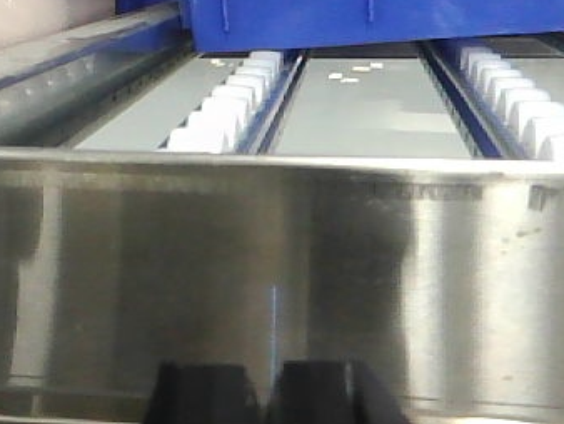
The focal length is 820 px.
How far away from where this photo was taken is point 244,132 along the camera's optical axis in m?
0.392

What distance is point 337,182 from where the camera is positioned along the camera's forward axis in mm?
185

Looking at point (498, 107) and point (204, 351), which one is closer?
point (204, 351)

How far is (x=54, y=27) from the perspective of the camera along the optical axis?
0.483 m

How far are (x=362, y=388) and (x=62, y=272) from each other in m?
0.111

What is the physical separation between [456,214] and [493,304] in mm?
23

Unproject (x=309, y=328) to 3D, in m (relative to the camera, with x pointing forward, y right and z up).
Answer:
(0.194, 0.006, -0.027)

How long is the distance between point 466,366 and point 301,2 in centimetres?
40.4

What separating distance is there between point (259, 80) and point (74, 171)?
0.978 feet

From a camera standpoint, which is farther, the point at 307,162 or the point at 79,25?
the point at 79,25

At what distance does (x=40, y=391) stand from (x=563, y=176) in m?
0.135

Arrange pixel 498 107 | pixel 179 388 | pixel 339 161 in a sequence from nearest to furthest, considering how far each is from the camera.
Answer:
pixel 179 388 → pixel 339 161 → pixel 498 107

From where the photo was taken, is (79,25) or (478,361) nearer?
(478,361)

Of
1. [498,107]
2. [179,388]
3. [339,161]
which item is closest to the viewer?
[179,388]

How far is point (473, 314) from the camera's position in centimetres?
19.0

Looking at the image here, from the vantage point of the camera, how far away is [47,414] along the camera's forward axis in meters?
0.209

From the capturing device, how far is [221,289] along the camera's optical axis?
0.194m

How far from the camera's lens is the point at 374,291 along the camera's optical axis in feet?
0.624

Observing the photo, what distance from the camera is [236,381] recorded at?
103mm

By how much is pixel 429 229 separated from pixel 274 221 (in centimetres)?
3.5

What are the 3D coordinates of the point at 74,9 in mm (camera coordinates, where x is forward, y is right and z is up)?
(500, -127, 125)

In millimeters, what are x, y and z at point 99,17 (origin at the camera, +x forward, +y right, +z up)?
(551, -123, 132)

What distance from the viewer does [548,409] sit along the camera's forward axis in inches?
7.78
